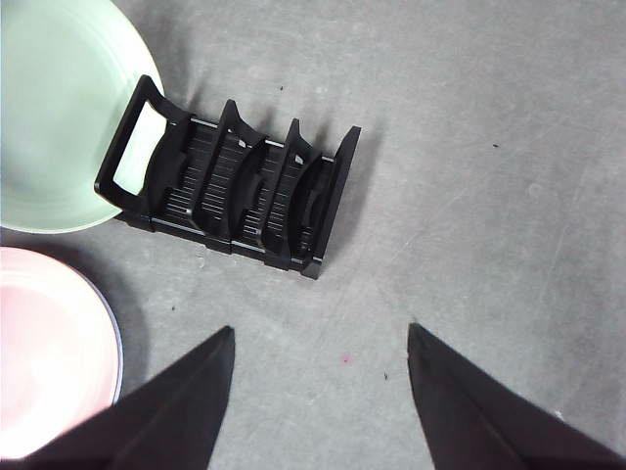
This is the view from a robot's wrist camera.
> Someone directly behind the camera, looking where it looks, wants to face the pink plate at (x=60, y=335). Should they turn left or right?
1: right
2: left
2
> Suppose the pale green plate at (x=74, y=58) gets flicked horizontally so it leaves the picture as soon as possible. Does it go left or right?
1: right
2: left
2
> Rotate the picture 90 degrees anticlockwise: which edge, bottom or top, is the pink plate at (x=60, y=335) now closer to?
1: bottom
2: top
1
